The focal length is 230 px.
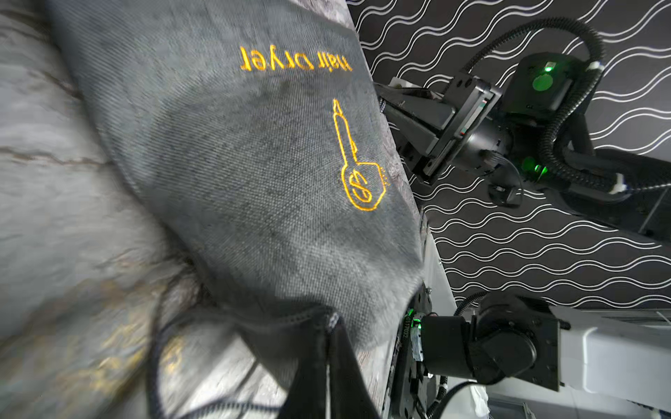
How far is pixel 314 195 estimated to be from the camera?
0.115m

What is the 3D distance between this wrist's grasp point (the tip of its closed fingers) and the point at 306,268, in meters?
0.025

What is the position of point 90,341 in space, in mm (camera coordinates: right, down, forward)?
(-84, 47, 82)

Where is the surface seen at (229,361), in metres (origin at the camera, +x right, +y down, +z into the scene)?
(-0.051, 0.077, 0.118)

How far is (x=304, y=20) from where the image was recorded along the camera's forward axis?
165mm

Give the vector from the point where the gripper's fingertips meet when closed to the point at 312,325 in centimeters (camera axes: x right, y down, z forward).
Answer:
(-0.7, -0.6, -0.8)

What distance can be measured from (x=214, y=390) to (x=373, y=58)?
1.765 ft

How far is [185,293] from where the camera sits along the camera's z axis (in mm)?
109

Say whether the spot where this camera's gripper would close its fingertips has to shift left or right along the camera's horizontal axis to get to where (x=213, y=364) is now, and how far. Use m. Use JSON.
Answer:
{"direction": "left", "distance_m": 0.056}

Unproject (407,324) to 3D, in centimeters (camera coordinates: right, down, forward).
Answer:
(10.0, 15.5, 30.6)

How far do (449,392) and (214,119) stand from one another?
14.80 inches

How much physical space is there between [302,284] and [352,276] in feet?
0.073

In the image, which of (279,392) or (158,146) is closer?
(158,146)

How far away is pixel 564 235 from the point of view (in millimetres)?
459

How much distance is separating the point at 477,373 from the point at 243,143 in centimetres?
32.1

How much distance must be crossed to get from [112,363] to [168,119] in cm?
8.9

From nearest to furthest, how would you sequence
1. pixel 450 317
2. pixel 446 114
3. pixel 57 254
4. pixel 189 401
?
1. pixel 57 254
2. pixel 189 401
3. pixel 446 114
4. pixel 450 317

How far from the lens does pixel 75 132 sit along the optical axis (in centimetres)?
8.9

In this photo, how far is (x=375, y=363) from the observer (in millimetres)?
232

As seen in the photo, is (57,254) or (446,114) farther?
(446,114)

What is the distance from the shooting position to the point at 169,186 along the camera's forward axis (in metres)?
0.097

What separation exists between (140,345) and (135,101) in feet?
0.299

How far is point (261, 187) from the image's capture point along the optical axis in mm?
105

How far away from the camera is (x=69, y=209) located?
0.084 meters

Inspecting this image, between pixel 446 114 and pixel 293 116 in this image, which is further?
pixel 446 114

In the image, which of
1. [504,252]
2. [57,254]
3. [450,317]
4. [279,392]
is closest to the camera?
[57,254]

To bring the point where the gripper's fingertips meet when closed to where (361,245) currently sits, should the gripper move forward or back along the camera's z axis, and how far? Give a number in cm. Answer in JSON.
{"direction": "forward", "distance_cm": 2.0}
